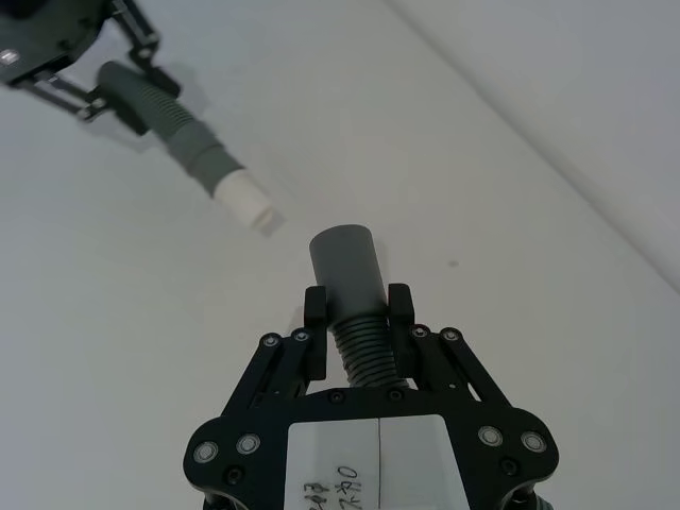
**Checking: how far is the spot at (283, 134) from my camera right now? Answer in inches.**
12.2 inches.

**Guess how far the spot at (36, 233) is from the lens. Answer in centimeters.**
25.1 centimeters.

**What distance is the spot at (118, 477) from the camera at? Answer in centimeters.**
19.4 centimeters.

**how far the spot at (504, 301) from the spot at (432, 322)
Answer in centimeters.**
5.0 centimeters.

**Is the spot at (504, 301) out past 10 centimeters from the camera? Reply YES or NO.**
YES.

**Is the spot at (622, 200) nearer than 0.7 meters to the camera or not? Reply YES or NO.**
YES.

